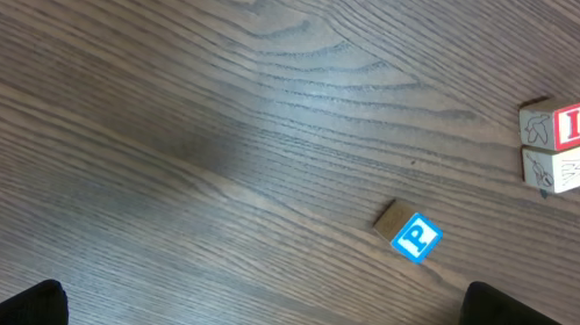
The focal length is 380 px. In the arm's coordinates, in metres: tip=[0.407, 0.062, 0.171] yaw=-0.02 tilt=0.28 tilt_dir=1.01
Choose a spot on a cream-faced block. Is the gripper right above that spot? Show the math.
Cream-faced block: at (555, 170)
Going straight down, the gripper lands at: (220, 163)
Gap right in the image ≈ 0.242 m
Gap up in the image ≈ -0.003 m
Image right, in the arm's axes = (cos(yaw), sin(yaw)) = (cos(-0.02), sin(-0.02)) = (1.000, -0.020)
Image up, in the arm's axes = (-sin(yaw), cos(yaw)) = (0.020, 1.000)
Move = gap right × image right + gap up × image up = 0.242 × (1.000, -0.020) + (-0.003) × (0.020, 1.000) = (0.242, -0.008) m
Goal = tip + move = (0.407, 0.062) + (0.242, -0.008) = (0.649, 0.054) m
Distance to move = √(0.242² + (-0.008)²) = 0.242 m
Lined up (within 0.02 m)? 0.242 ≥ 0.02, so no
